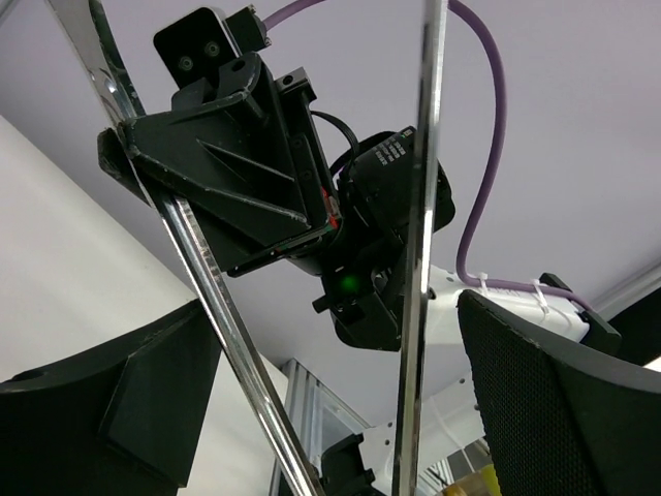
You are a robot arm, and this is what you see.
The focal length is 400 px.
Tell me how much more distant the point at (132, 293) is than the point at (40, 310). (Unit: cm) Answer: Approximately 13 centimeters
Distance from camera to the point at (543, 26): does it exceed 100 centimeters? Answer: No
What's the camera's distance to the point at (472, 285) in cm? Answer: Approximately 35 centimeters
Give the depth of the point at (194, 334) relative to the camera. (Unit: cm) Answer: Approximately 12 centimeters
Please verify whether the lens is less than 20 centimeters from the point at (72, 462). Answer: Yes
Tell me the distance from the viewpoint to the point at (476, 184). (Unit: cm) Answer: Approximately 69 centimeters
Quick check: how far is the point at (543, 26) from the point at (40, 310) in cm? Answer: Approximately 77 centimeters
Please compute the straight-line distance between the point at (476, 184) and the point at (72, 462). (Unit: cm) Answer: Approximately 70 centimeters
